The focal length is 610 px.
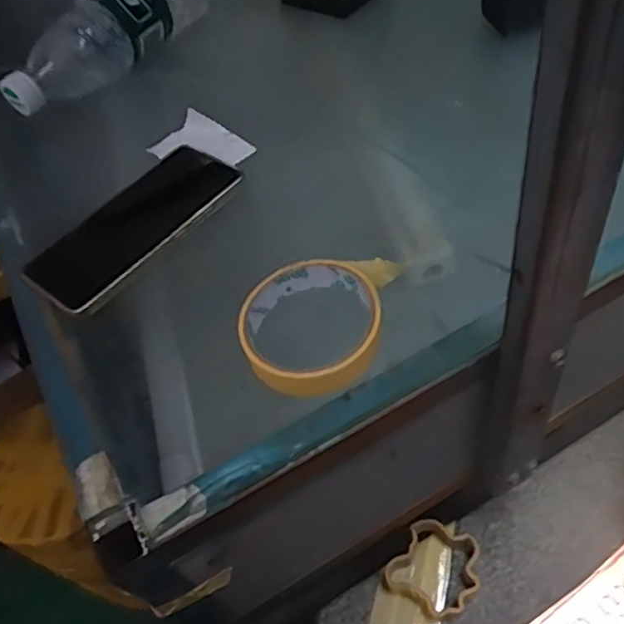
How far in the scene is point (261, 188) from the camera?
524mm

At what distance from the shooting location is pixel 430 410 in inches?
14.82

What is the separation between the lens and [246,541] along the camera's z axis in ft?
1.214

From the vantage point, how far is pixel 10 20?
0.909 meters

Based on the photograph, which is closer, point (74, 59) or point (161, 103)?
point (74, 59)

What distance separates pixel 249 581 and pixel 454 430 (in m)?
0.177

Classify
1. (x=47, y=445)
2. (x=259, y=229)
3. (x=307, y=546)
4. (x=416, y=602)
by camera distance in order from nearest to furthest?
1. (x=307, y=546)
2. (x=416, y=602)
3. (x=259, y=229)
4. (x=47, y=445)

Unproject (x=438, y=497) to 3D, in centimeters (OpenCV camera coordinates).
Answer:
(10.3, 15.1, 47.7)

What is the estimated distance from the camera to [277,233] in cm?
55.1

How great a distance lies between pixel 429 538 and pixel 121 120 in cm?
50.0

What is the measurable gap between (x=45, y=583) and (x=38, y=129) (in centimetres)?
94.5

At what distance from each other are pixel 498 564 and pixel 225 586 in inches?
9.52

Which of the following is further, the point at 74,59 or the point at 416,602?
the point at 74,59

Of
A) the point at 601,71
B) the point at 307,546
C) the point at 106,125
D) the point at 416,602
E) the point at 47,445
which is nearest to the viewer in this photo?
the point at 601,71

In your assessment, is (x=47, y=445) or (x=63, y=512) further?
(x=47, y=445)

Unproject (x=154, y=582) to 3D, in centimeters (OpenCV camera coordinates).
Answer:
(-8.9, 15.4, 34.2)

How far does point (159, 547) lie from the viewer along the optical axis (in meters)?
0.324

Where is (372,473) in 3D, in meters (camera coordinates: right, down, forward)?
(0.041, 0.108, 0.396)

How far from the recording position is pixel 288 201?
0.539m

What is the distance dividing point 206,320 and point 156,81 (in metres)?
0.245

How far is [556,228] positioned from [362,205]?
0.307 m

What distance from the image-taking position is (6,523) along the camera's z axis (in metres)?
0.792

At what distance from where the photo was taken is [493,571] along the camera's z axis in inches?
19.26
